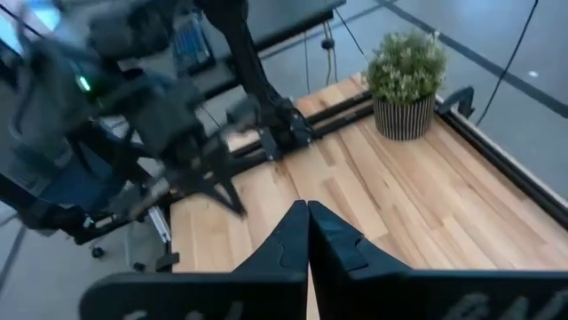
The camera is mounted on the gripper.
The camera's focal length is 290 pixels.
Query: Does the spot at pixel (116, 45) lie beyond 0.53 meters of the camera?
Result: Nope.
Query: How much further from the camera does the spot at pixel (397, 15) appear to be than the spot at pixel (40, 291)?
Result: Approx. 0.91 meters.
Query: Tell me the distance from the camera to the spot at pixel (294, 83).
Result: Approx. 2.44 meters.
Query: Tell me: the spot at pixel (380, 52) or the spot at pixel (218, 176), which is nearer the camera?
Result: The spot at pixel (218, 176).
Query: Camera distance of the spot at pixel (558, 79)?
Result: Approx. 1.72 meters.
